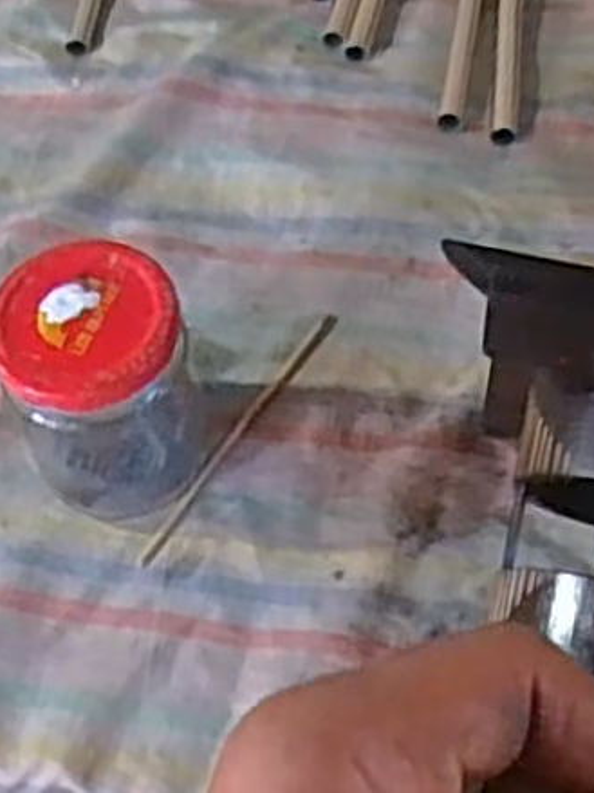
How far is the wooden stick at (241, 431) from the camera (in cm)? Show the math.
Edge pixels: (331, 314), (138, 564)
True size ≈ 12.4 cm
Apparent size = √((331 − 138)² + (564 − 314)²) = 316 px
Focal length ≈ 1270 px
Depth = focal length × true size ÷ apparent size = 1270 × 12.4 ÷ 316 = 49.8 cm
